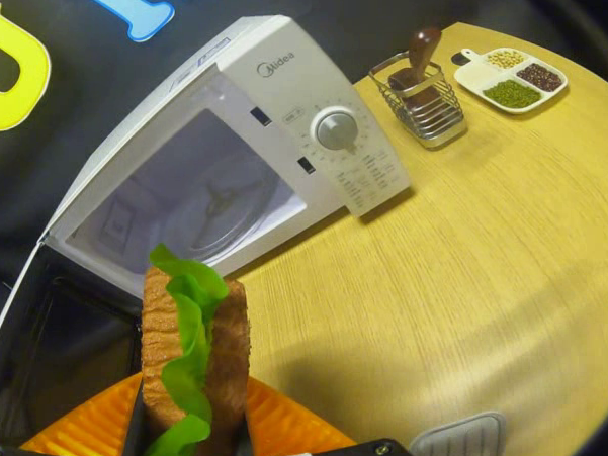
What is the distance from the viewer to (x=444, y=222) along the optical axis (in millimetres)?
324

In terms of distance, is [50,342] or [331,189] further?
[331,189]

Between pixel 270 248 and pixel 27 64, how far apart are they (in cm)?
65.5

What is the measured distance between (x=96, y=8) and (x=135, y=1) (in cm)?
8.0

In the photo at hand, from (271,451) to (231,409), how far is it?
0.029 m

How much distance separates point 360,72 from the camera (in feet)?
1.980

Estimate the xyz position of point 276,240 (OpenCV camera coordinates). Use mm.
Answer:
(-34, 17, 402)

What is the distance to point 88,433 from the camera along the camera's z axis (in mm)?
66

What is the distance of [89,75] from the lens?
478 mm

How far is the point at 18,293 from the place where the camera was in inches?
8.26

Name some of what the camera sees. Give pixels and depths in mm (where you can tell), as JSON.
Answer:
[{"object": "lettuce sandwich", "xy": [194, 356], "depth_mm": 98}, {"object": "open Midea microwave", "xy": [243, 144]}]

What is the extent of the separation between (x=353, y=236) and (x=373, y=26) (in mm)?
511

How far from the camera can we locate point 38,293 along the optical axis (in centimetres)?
23.6

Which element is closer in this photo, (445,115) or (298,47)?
(298,47)

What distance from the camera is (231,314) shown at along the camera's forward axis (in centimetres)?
12.8

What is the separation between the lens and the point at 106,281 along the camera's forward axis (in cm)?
34.3

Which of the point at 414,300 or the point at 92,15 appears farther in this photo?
the point at 92,15

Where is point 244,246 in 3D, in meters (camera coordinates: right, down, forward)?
(-0.073, 0.026, 0.393)
